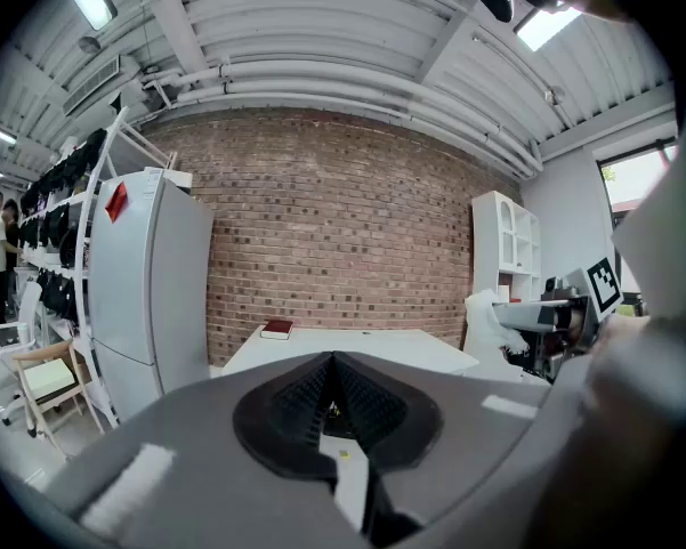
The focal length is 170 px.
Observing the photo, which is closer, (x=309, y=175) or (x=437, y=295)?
(x=309, y=175)

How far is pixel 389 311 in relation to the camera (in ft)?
4.225

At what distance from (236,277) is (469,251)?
2024 mm

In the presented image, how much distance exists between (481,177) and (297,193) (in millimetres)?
2059

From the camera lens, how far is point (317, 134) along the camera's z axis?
3.777 feet

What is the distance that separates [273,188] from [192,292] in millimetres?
875

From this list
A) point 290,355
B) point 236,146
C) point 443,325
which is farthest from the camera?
point 443,325

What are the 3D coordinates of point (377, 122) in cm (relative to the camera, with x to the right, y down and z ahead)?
(33.5, -139.9, 126.0)

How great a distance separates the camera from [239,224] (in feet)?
3.457

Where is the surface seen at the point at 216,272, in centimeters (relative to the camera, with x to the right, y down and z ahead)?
(-88.2, -1.1, 102.8)

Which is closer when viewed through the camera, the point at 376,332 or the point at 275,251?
the point at 275,251

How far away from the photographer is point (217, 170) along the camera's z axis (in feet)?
3.279

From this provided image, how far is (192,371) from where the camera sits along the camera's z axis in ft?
2.475

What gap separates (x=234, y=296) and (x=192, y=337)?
1.264 feet

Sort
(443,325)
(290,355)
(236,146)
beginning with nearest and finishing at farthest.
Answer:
(290,355) < (236,146) < (443,325)

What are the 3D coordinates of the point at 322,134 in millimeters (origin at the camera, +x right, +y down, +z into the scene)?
(-156, -1151, 1159)

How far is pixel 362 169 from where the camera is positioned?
122.9cm

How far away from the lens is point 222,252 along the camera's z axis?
1034 millimetres

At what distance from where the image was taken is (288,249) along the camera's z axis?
1.128 meters

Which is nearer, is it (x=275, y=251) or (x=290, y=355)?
(x=290, y=355)

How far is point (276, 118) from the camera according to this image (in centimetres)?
107.8

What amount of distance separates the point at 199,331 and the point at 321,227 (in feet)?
3.552

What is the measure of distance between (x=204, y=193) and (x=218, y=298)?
79.8 cm
